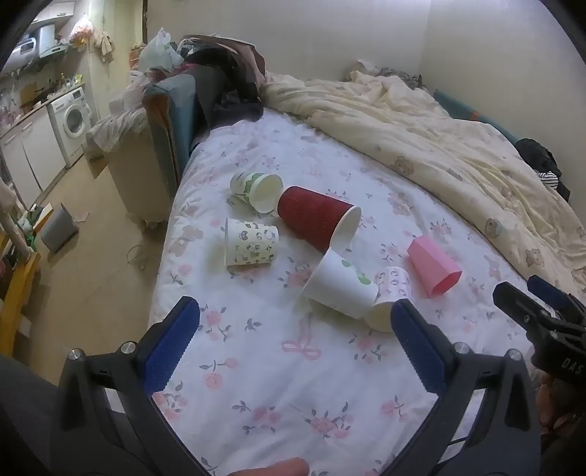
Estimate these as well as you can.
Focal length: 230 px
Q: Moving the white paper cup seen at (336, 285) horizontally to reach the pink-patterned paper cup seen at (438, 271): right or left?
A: right
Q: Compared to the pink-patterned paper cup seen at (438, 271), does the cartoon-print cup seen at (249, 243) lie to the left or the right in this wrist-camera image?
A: left
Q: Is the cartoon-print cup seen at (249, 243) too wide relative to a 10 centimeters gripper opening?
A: no
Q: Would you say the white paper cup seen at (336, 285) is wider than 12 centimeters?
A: no
